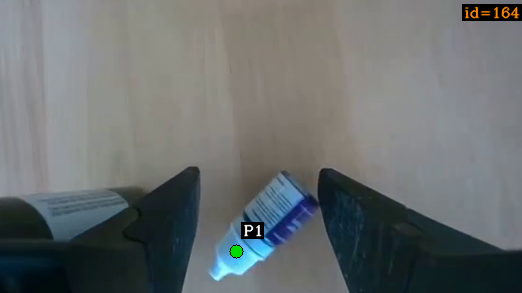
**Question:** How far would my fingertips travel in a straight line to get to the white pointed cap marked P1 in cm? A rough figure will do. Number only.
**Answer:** 2

